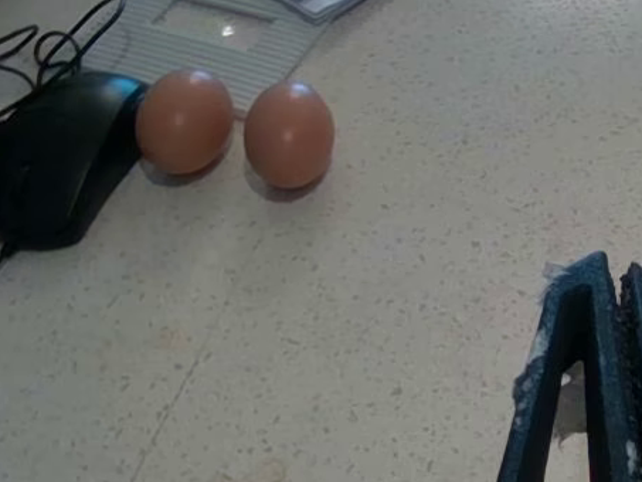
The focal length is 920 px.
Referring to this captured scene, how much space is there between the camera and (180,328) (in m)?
0.449

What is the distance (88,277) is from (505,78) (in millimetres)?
243

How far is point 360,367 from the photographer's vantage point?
0.414 meters

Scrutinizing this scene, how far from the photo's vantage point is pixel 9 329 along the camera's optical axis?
471 mm

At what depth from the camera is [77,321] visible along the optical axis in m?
0.465

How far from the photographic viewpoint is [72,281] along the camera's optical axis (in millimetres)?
482

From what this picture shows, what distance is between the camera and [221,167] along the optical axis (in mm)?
511

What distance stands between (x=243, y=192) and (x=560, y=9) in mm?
222

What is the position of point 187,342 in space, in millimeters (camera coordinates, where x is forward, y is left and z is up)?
(444, 58, -47)

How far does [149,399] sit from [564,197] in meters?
0.218

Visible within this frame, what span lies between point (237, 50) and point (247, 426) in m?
0.246

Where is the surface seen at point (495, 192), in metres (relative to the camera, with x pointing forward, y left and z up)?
(0.466, -0.089, 0.025)

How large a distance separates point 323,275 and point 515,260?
0.301 ft

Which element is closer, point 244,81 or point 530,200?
point 530,200

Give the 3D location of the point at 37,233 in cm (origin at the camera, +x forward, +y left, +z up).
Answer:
(49.0, 13.3, 0.2)

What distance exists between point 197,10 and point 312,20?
7.2 centimetres

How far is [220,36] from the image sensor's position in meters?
0.576

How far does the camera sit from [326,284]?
0.448 meters

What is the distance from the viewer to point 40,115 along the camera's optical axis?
0.514m
